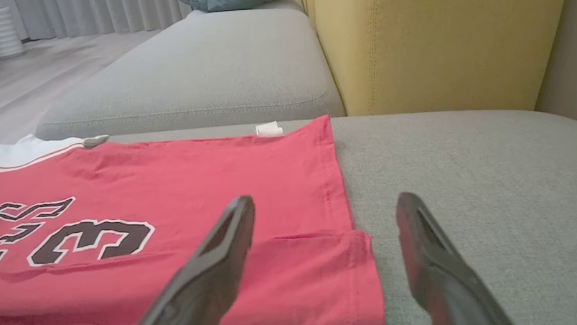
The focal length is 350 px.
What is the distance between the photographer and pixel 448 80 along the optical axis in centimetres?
52.3

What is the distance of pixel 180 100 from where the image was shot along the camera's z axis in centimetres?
63.4

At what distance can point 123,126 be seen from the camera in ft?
2.039

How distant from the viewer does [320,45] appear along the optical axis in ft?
3.310

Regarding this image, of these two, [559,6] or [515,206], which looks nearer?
[515,206]

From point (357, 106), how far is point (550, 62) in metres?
0.313

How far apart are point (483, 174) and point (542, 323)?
14.7cm

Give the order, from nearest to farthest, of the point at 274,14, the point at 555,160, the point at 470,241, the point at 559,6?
the point at 470,241, the point at 555,160, the point at 559,6, the point at 274,14

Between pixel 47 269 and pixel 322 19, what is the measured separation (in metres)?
0.957

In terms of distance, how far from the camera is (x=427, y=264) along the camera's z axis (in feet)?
0.266

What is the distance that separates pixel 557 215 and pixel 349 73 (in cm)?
44.2

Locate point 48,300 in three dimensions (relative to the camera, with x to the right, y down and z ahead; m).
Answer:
(-0.131, 0.076, 0.199)

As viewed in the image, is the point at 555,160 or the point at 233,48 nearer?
the point at 555,160

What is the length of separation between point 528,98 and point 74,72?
8.346ft

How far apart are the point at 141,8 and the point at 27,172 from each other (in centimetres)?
367.5

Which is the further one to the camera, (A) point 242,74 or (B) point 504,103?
(A) point 242,74

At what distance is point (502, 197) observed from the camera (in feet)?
0.857

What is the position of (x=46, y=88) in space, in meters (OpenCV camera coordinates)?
(-1.355, -0.415, 2.102)

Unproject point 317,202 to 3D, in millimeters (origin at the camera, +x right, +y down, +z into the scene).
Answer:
(22, 30, 265)

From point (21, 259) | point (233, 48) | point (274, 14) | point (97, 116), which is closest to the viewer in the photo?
point (21, 259)

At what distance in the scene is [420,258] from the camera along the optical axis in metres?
0.084

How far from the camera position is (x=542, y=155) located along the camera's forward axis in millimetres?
315

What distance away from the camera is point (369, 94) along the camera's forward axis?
22.24 inches
